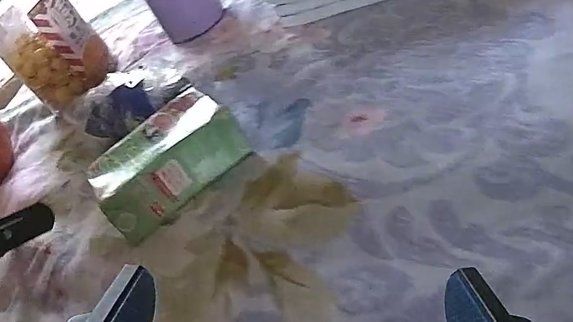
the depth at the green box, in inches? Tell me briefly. The green box lies at roughly 8.8 inches from the camera.
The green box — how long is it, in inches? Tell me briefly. From one end to the other, the green box is roughly 3.3 inches.
